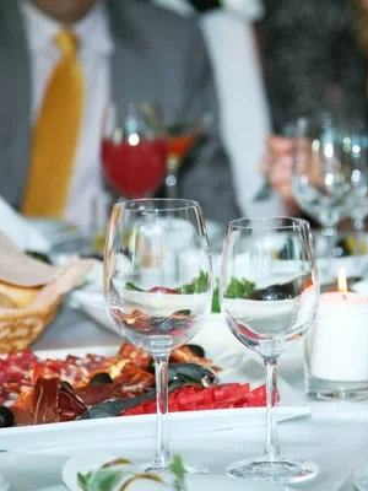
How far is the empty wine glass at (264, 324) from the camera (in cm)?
137.0
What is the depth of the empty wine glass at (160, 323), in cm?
135.9
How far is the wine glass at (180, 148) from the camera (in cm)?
262.6
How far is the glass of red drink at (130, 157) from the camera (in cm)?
242.3
